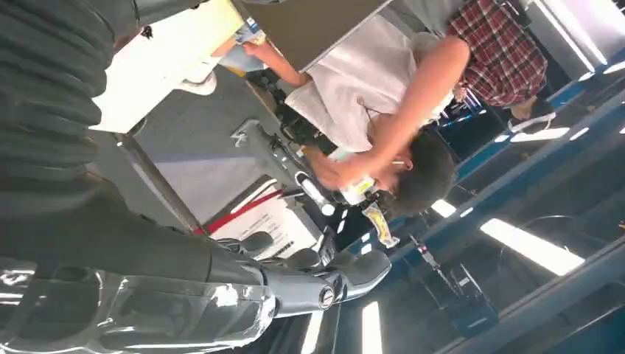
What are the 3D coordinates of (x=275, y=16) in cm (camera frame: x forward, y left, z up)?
(32.8, 3.9, 16.8)

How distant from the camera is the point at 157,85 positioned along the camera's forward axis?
23.22 inches

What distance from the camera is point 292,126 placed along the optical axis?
7.300ft

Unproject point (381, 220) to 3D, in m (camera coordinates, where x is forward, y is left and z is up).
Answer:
(2.165, -0.464, -0.277)

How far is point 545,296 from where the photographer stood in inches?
84.06

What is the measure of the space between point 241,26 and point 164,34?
0.16 metres

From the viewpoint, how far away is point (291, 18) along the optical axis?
0.32 metres

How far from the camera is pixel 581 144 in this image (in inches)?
136.00

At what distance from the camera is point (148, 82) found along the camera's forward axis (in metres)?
0.56

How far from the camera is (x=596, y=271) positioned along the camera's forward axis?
206.4 centimetres

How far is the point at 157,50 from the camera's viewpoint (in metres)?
0.51

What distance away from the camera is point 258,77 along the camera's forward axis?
2568mm

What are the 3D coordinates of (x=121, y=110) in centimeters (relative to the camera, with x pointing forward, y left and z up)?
(57.8, 35.0, 12.6)

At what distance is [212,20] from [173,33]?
0.07 metres
